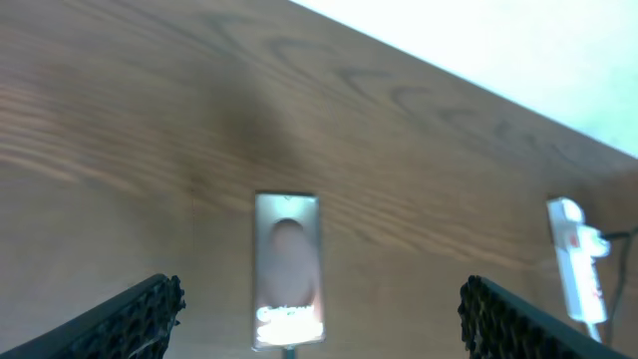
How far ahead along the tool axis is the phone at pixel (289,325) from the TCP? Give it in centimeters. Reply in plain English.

Along the gripper's pointing direction, the phone at pixel (289,325) lies ahead of the fingertips by 16.7 centimeters.

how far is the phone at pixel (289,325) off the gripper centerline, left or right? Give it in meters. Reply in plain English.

The lateral move that lines the hand up with the phone at pixel (289,325) is 0.033 meters left.

